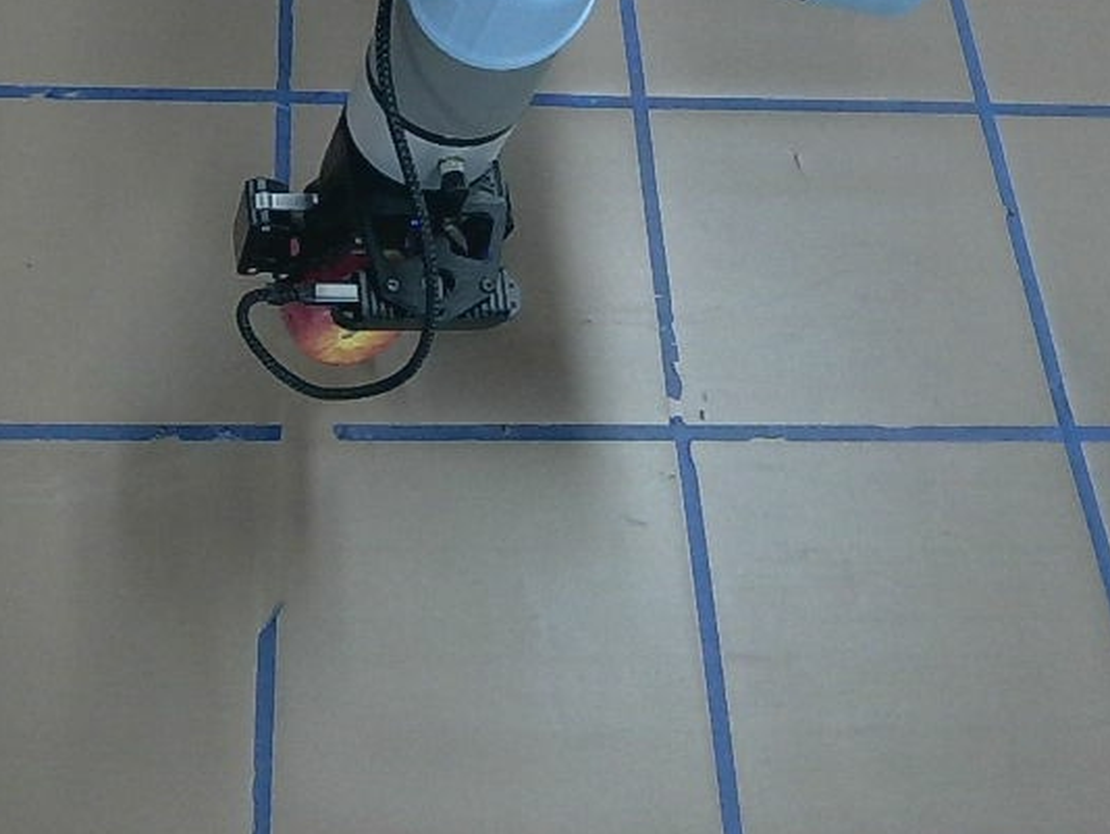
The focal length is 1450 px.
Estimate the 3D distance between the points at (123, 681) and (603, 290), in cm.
36.8
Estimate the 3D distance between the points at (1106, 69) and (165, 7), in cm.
65.5
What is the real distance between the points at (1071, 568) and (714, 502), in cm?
20.7
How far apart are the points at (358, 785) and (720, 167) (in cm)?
45.2
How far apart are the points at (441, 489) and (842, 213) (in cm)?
33.0
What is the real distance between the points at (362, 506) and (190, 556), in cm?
10.1
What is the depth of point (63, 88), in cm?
96.6
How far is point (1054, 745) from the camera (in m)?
0.78
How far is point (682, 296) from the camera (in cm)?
91.0
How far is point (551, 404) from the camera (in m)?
0.87
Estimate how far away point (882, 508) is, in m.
0.85
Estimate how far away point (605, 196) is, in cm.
94.3
